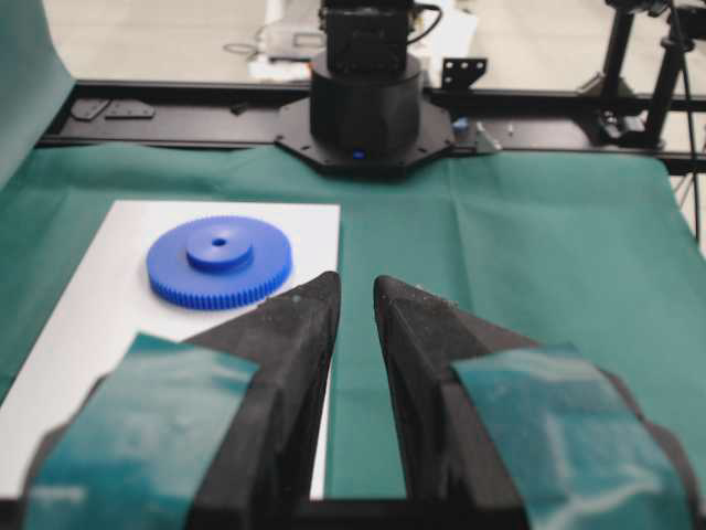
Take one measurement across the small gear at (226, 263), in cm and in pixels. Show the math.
Real size ~ 12.3 cm
Endpoints: (147, 263), (291, 263)
Size in pixels = 291 - 147 = 144 px
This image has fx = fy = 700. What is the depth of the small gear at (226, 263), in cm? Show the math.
Depth = focal length * real size / size in pixels = 700 * 12.3 / 144 = 59.8 cm
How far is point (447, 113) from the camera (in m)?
0.870
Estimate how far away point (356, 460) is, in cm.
44.3
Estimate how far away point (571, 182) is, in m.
0.742
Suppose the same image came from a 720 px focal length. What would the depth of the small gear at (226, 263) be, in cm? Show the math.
Depth = focal length * real size / size in pixels = 720 * 12.3 / 144 = 61.5 cm
